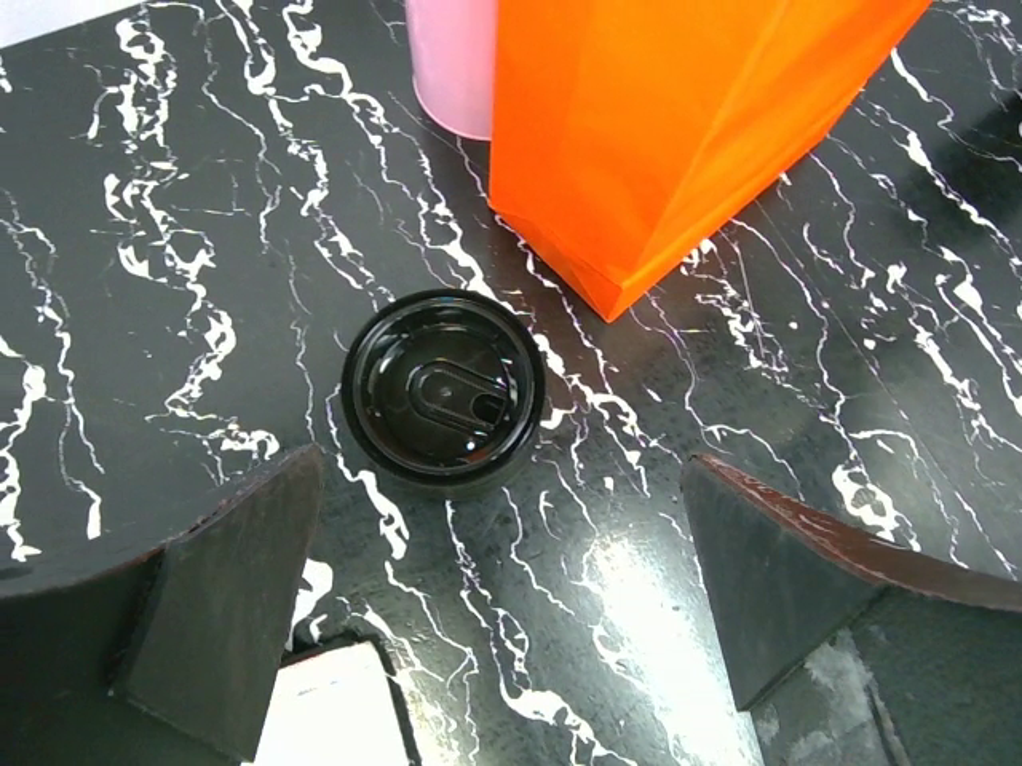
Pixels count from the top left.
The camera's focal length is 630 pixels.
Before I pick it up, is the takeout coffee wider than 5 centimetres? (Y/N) Y
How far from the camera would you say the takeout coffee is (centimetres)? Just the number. 28.7
